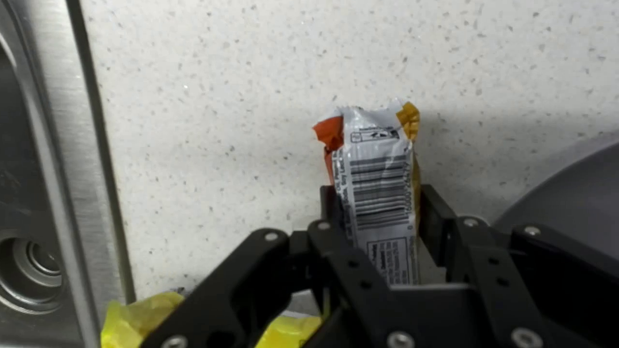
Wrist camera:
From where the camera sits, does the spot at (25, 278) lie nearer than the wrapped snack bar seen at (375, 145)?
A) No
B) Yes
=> A)
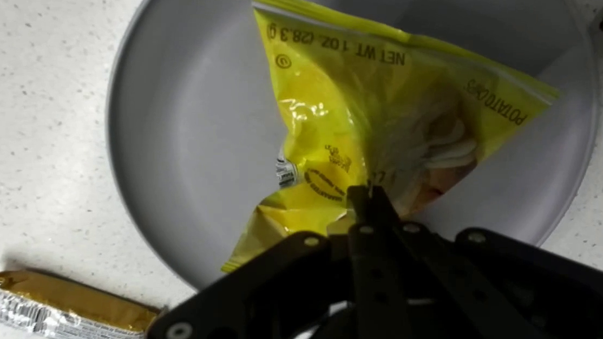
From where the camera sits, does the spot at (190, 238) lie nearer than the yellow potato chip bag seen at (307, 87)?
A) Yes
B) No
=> B)
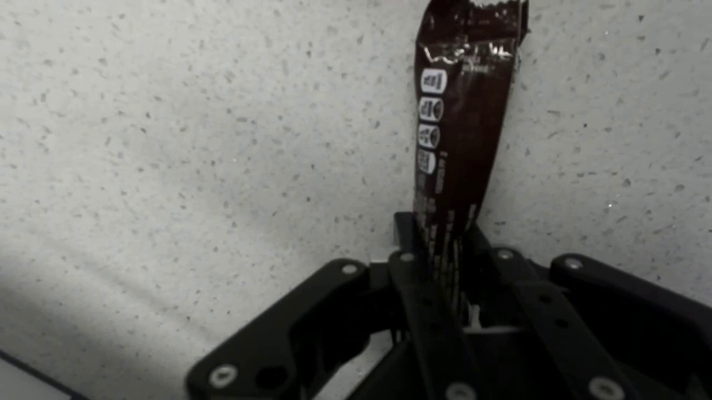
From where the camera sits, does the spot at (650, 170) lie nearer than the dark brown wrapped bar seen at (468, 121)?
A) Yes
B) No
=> B)
